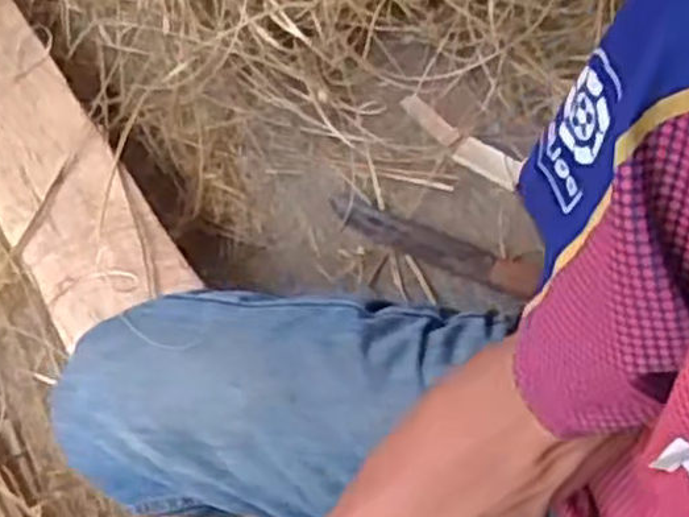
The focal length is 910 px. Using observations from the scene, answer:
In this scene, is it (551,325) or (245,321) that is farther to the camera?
(245,321)

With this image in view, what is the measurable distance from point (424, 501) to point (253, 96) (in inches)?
23.99

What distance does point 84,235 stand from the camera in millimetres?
813

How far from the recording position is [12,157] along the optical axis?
2.804 ft

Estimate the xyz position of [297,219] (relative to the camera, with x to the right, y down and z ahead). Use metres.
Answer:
(-0.049, -0.040, 0.933)

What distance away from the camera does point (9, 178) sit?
0.85 m

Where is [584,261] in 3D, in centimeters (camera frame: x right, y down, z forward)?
(8.2, 0.1, 31.7)

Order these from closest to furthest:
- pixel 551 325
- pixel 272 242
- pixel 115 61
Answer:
pixel 551 325 → pixel 272 242 → pixel 115 61

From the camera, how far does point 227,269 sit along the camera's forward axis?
901mm

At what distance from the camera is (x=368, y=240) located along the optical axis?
36.36 inches

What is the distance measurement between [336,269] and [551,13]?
35.4 cm

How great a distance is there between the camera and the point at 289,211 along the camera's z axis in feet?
3.07

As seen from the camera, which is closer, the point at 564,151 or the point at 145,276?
the point at 564,151

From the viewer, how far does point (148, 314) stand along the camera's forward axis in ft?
2.08

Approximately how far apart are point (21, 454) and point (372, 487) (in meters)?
0.49

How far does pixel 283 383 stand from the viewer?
0.57 metres

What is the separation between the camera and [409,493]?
1.446 ft

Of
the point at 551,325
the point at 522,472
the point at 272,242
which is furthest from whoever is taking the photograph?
the point at 272,242

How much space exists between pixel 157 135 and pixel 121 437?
1.468ft

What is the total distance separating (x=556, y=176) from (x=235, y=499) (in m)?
0.34

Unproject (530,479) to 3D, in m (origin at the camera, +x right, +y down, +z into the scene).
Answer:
(0.084, 0.099, 0.414)

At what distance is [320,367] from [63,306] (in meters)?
0.30

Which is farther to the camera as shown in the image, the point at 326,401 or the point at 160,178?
the point at 160,178
